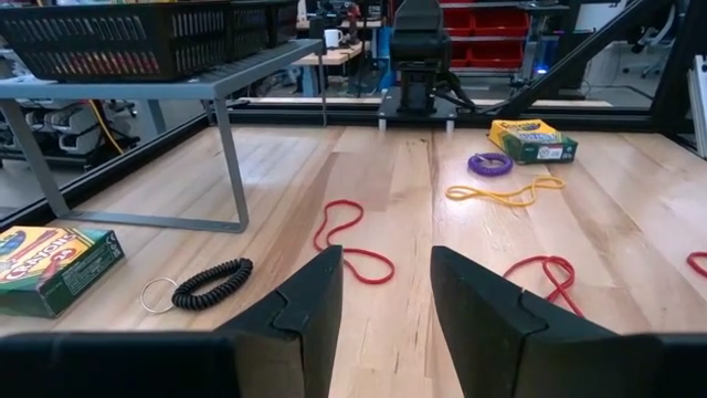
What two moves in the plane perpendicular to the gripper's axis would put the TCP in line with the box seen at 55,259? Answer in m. 0.234 m to the left, 0.074 m down
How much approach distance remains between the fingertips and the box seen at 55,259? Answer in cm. 13.6 cm
